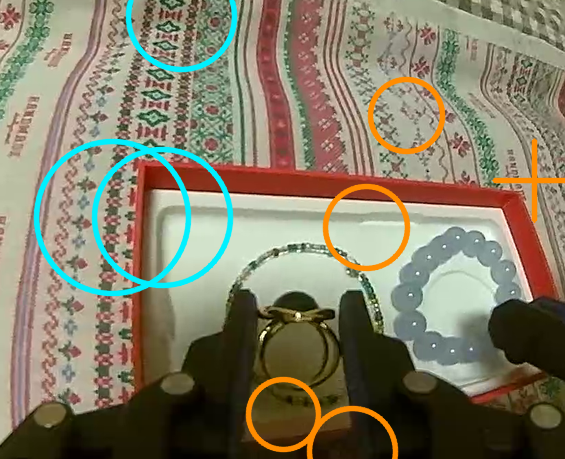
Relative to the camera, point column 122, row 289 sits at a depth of seventeen centimetres.
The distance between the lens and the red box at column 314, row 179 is fifteen centimetres.
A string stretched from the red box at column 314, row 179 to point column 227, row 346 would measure eight centimetres.
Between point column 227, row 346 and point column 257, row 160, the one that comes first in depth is point column 227, row 346.
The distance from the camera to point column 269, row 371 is thirteen centimetres.
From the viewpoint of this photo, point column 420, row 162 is twenty-five centimetres away.
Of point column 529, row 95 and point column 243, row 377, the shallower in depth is point column 243, row 377.
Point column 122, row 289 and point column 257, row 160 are nine centimetres apart.
